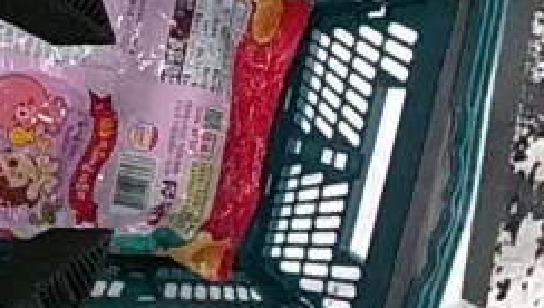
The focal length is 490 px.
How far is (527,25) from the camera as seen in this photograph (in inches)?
58.07

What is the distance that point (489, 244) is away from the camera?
5.153 ft

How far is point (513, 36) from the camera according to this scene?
57.33 inches

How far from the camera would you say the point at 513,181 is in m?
1.567

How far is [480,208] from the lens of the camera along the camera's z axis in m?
1.523

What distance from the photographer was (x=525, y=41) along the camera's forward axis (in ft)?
4.856

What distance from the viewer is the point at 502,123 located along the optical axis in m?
1.501

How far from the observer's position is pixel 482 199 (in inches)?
59.93
